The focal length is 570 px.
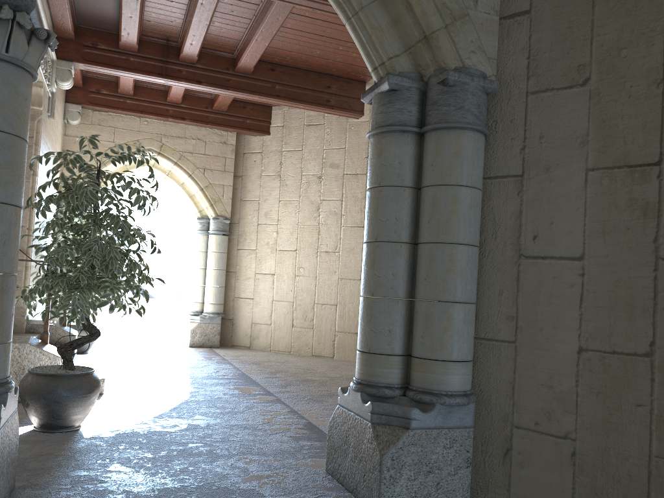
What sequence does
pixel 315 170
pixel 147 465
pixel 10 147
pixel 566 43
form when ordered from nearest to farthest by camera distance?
1. pixel 10 147
2. pixel 566 43
3. pixel 147 465
4. pixel 315 170

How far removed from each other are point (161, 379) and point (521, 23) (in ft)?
12.9

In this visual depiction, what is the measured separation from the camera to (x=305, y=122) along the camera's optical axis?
7.66 metres

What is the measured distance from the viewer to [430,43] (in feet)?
7.60

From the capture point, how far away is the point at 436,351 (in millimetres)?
2268

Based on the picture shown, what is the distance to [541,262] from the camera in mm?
2271

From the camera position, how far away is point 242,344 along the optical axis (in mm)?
7866

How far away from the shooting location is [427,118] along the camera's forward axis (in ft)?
7.76

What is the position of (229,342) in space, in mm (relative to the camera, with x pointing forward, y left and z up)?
(7955, 1414, -927)

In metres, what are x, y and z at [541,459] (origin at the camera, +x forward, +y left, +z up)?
(2.22, -0.81, -0.71)

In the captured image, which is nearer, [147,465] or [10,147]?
[10,147]

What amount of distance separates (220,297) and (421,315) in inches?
226

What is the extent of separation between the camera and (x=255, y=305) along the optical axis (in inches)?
308

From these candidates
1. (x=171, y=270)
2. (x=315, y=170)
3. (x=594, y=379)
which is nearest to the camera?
(x=594, y=379)

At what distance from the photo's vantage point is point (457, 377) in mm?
2266

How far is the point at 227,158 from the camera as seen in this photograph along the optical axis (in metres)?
7.80

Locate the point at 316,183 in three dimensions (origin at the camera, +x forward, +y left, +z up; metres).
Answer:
(7.55, 0.20, 1.22)

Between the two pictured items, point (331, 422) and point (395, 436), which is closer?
point (395, 436)

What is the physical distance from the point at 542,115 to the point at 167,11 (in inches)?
166

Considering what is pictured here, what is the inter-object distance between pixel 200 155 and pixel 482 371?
20.1 ft

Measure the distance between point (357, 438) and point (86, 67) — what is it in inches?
199

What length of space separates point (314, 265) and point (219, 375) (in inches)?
98.9
